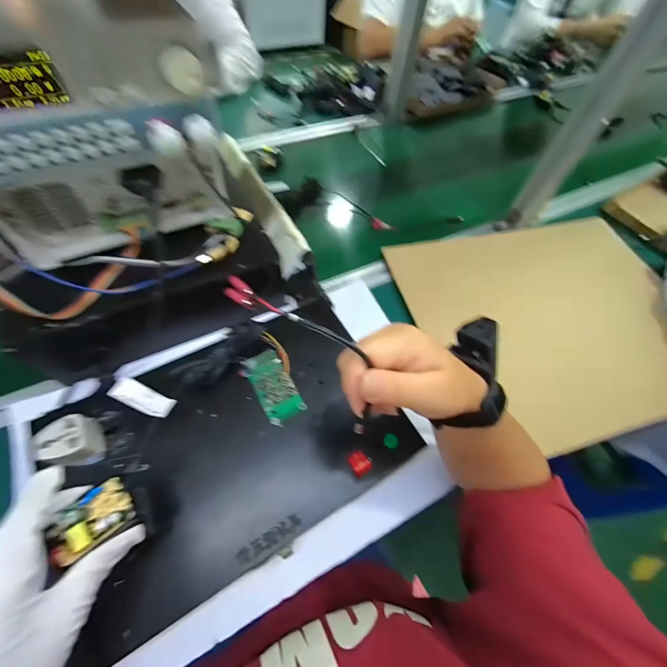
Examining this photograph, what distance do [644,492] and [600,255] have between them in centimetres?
92.2

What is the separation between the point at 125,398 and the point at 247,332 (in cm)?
12.8

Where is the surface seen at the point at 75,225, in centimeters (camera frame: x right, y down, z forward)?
(-27.9, -11.6, 33.3)

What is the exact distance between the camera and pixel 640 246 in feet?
2.017

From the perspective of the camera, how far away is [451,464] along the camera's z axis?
0.337m

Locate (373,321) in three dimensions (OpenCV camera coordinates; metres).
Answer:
(0.060, -0.018, 0.467)

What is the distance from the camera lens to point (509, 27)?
1.400m

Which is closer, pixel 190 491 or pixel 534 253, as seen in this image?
pixel 190 491

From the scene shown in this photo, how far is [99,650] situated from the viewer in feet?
0.750

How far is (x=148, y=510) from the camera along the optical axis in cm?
28.0

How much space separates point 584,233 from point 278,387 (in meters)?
0.698

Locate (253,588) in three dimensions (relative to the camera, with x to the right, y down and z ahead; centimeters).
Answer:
(-8.1, 25.7, 31.1)

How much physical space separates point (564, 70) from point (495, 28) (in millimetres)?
652

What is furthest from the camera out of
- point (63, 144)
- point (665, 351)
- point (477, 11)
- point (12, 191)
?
point (477, 11)

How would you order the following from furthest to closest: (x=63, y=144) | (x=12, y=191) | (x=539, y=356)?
(x=539, y=356) → (x=12, y=191) → (x=63, y=144)

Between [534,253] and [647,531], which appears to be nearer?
[534,253]

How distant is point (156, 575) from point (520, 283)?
2.845ft

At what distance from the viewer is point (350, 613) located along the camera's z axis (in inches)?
10.54

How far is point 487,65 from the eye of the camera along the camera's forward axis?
3.401ft

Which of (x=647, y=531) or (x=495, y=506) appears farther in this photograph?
(x=647, y=531)

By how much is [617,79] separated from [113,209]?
0.654 metres

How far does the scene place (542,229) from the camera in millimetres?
724

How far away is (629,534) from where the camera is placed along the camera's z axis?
42.75 inches
